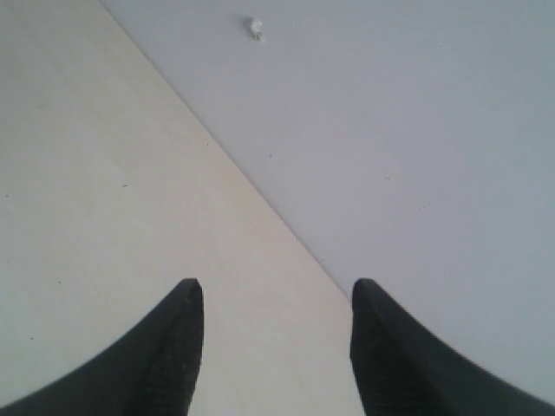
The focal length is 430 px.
### please estimate depth for the spot at [94, 256]
Use cm. Roughly is fine.
33cm

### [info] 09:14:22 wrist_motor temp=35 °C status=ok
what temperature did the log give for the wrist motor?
the log gives the wrist motor temperature as 35 °c.

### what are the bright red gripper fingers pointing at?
the fingers are black, not red

### Tell me the distance from the viewpoint to the point @ [255, 28]. Use cm. Roughly is fine.
38cm

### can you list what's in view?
there are two black gripper fingers, a cream-coloured surface, a pale grey surface and a small whitish bit near the top.

### How far off is the spot at [121, 155] from whoever took this picture, in cm? Roughly is fine.
40cm

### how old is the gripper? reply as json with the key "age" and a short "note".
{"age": null, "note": "can't tell from a photo"}

### What's the distance from my viewpoint to the spot at [377, 179], in cm? Roughly is fine.
36cm

